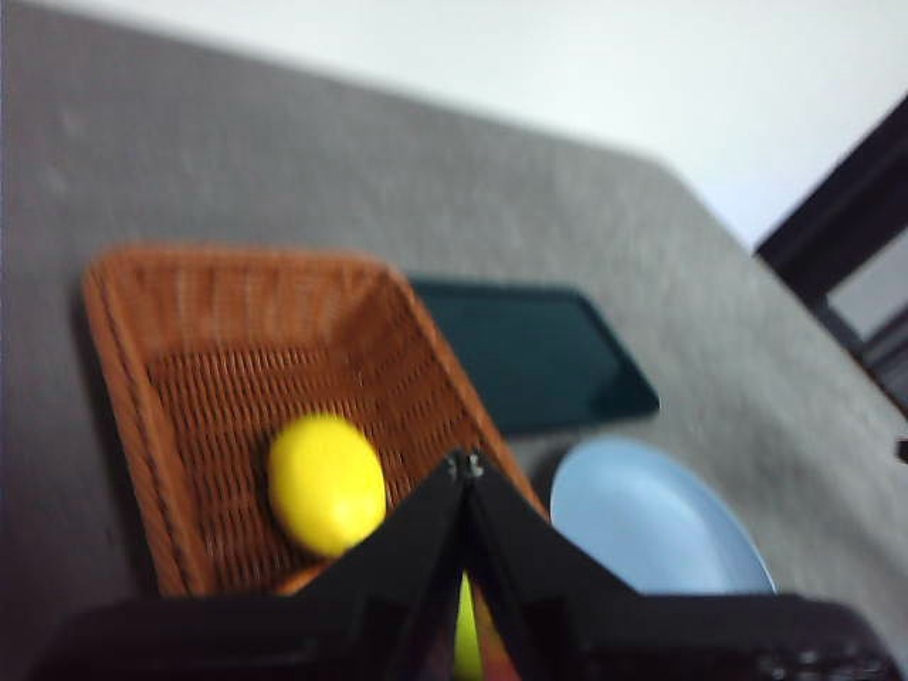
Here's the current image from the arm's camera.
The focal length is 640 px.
In camera coordinates, the small bright yellow oval lemon seen at (325, 484) has a depth of 30.6 centimeters.
I need to move sideways to line up with the small bright yellow oval lemon seen at (325, 484), and the move is 6.6 centimeters to the left.
In the wrist camera image, the vertical offset of the small bright yellow oval lemon seen at (325, 484) from the gripper's pointing line is 9.9 centimeters down.
